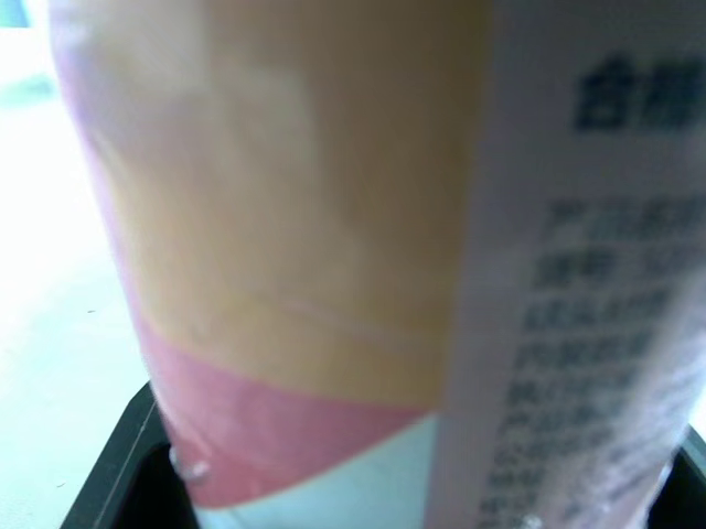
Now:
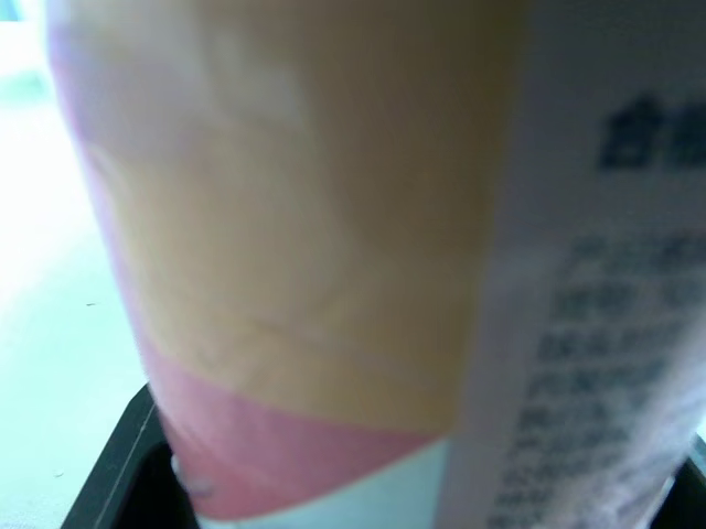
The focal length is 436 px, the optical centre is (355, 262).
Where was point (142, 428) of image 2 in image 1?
on the gripper
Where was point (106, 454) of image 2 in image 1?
on the gripper
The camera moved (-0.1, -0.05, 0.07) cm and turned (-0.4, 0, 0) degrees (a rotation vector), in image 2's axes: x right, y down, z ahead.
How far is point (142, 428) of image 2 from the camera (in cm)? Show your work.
Same point in image 1: it moves with the camera, so can't triangulate
Estimated depth ≈ 6.4 cm
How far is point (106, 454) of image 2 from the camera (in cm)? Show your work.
Same point in image 1: it moves with the camera, so can't triangulate
Estimated depth ≈ 6.0 cm
